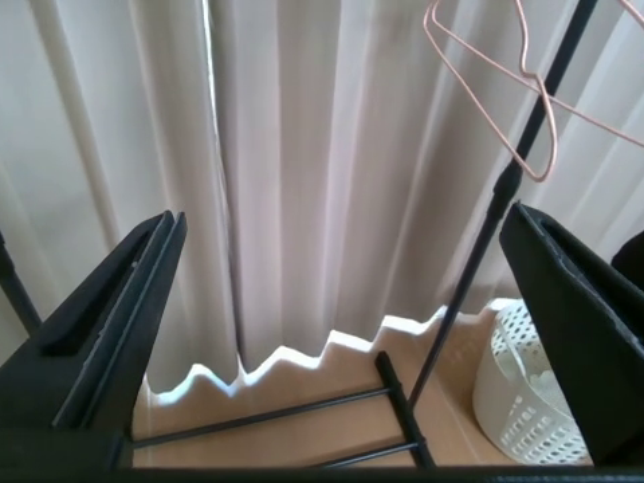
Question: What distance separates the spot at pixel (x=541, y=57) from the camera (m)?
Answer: 0.88 metres

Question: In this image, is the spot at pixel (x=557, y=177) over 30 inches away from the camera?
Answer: yes

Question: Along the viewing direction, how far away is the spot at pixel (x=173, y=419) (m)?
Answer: 1.23 metres

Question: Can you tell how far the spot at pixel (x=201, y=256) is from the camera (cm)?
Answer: 99 centimetres

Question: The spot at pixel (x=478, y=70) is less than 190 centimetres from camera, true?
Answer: yes

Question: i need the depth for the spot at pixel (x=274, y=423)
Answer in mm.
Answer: 1242 millimetres

